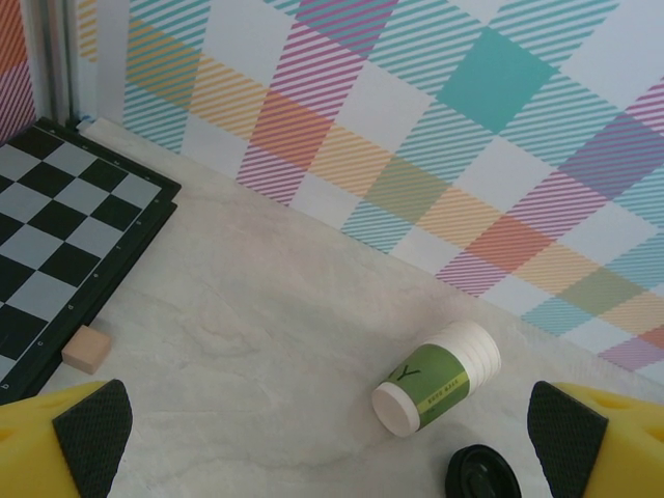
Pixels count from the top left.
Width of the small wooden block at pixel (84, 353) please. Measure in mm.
34
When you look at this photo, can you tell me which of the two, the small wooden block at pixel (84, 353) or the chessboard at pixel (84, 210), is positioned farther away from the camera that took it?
chessboard
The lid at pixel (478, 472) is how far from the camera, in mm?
478
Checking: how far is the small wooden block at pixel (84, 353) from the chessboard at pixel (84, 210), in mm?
159
